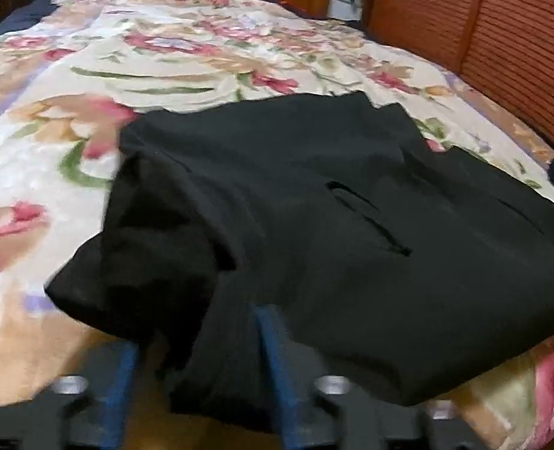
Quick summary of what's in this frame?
A crumpled piece of black fabric, likely a garment, lies on a floral-patterned cover, with blurry gripper parts along the bottom edge.
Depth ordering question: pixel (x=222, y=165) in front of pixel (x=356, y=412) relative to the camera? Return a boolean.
False
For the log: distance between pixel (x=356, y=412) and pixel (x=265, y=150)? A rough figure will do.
~20 cm
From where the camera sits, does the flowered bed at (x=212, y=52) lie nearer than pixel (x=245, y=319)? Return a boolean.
False
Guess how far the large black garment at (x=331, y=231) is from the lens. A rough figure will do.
~18 cm
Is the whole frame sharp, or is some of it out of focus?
Bottom edge is blurry, the rest fairly clear.
